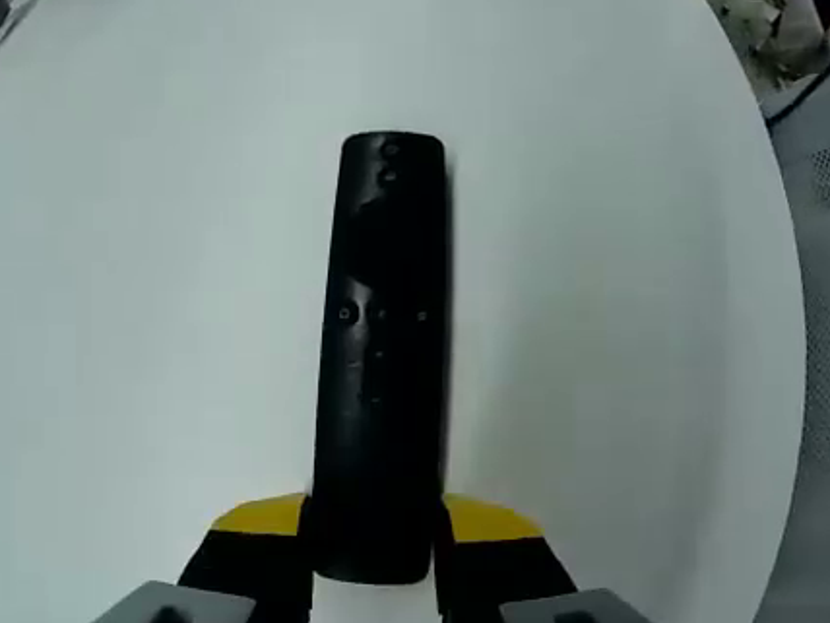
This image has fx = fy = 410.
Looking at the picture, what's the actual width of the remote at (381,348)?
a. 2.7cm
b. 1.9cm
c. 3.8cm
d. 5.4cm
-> c
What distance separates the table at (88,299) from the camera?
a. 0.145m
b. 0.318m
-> a
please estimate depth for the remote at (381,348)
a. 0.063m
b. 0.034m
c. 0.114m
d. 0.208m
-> c
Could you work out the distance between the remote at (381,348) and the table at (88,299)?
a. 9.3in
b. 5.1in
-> b
